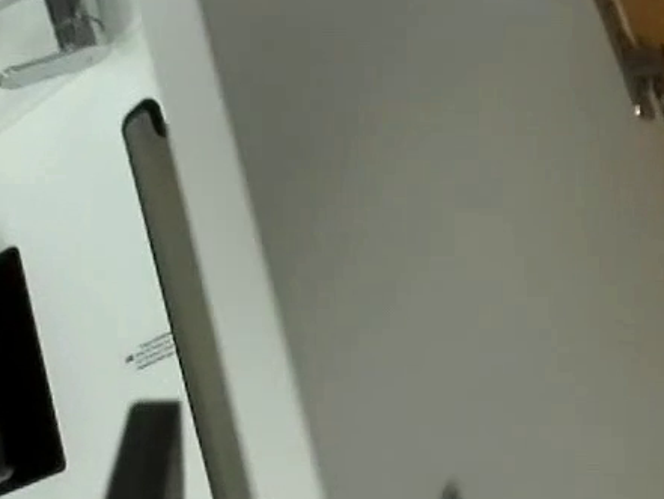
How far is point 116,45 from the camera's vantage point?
1.183m

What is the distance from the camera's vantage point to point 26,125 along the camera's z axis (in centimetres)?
125.6

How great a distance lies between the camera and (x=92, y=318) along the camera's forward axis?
117.9 centimetres

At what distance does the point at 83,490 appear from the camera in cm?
116.6

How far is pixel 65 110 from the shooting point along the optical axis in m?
1.225

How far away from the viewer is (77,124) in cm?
121.2

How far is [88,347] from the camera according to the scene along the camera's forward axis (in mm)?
1178

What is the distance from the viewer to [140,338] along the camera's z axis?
114.0 centimetres
